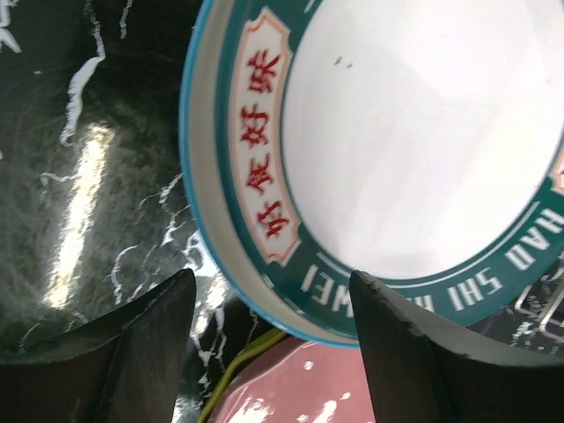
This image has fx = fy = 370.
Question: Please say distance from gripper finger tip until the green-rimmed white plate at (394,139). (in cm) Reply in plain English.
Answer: Straight-line range from the fingertips to the green-rimmed white plate: 8.1 centimeters.

